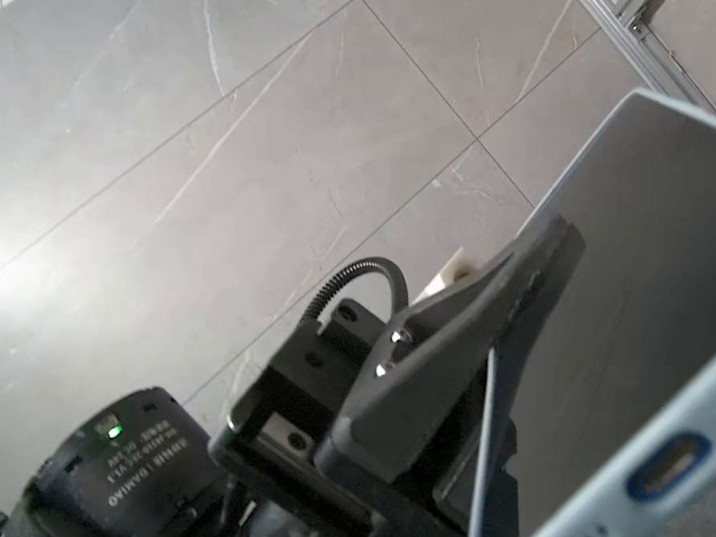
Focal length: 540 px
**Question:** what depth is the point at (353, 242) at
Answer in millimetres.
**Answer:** 729 millimetres

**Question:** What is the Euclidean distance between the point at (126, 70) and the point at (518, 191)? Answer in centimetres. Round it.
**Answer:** 53 centimetres

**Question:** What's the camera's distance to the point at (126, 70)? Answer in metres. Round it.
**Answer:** 0.76 metres

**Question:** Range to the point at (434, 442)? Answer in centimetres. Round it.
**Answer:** 15 centimetres

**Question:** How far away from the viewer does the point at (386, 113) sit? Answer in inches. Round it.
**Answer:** 29 inches

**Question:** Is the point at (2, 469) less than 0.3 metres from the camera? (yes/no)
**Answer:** no

